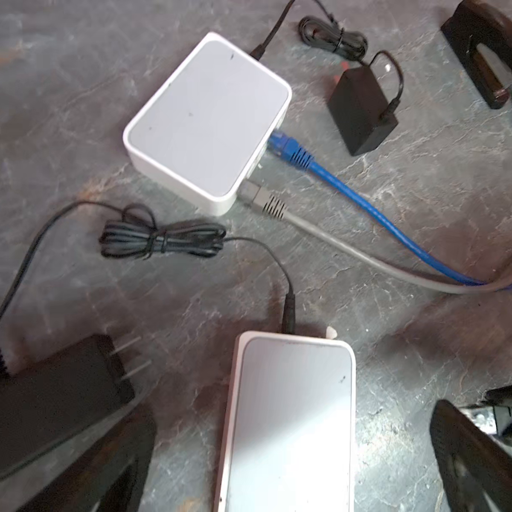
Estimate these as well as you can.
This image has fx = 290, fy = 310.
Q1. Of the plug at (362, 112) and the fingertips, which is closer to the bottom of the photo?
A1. The fingertips.

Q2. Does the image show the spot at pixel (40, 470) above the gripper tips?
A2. No.

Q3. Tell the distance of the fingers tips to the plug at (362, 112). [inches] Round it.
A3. 8 inches.

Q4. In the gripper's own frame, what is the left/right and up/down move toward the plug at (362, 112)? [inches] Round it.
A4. Right: 2 inches, up: 3 inches.

